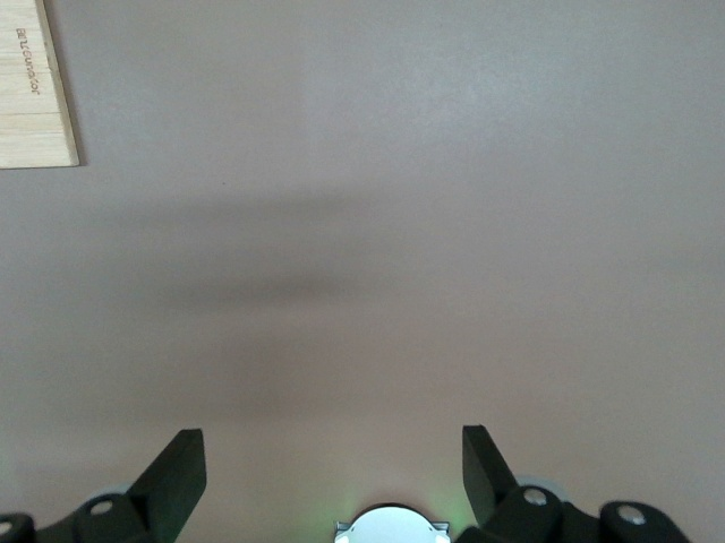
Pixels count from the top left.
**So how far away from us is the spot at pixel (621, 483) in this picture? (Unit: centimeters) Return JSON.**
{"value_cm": 67.3}

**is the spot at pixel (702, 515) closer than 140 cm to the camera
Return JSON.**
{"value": true}

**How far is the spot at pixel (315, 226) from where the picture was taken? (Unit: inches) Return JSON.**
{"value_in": 22.7}

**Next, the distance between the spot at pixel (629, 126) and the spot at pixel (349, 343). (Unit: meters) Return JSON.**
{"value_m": 0.450}

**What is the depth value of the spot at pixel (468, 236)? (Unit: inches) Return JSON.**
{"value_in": 22.5}

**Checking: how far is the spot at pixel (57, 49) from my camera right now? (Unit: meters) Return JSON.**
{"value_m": 0.524}

